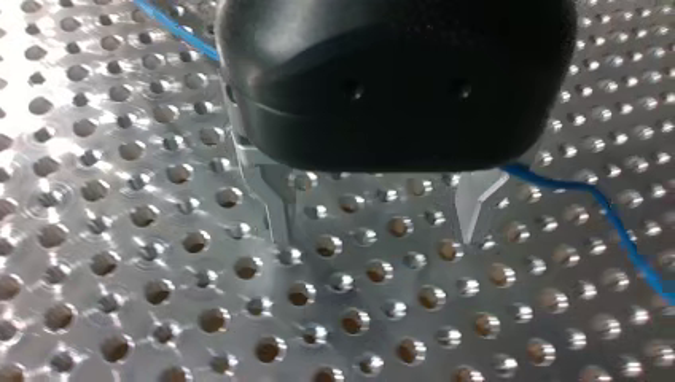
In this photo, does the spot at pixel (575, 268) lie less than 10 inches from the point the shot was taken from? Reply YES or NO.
YES.
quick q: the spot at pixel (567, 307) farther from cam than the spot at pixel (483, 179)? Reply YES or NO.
YES.
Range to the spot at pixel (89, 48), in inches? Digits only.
8.0
